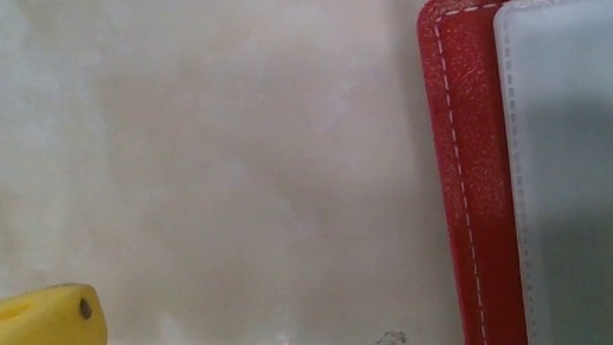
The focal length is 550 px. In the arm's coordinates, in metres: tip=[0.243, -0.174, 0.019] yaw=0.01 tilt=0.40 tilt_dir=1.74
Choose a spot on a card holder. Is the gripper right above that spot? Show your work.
Card holder: pixel (461, 196)
Where the gripper would land: (378, 294)
Error right in the image ≈ 0.015 m
Error up in the image ≈ 0.020 m
Image right, in the arm's axes = (cos(yaw), sin(yaw)) = (cos(0.01), sin(0.01)) = (1.000, 0.010)
Image up, in the arm's axes = (-sin(yaw), cos(yaw)) = (-0.010, 1.000)
Move = error right · image right + error up · image up = 0.015 · (1.000, 0.010) + 0.020 · (-0.010, 1.000) = (0.015, 0.020) m
New position = tip + move = (0.243, -0.174) + (0.015, 0.020) = (0.258, -0.154) m
Length of the move = √(0.015² + 0.020²) = 0.025 m
Lined up (within 0.02 m)? 0.025 ≥ 0.02, so no
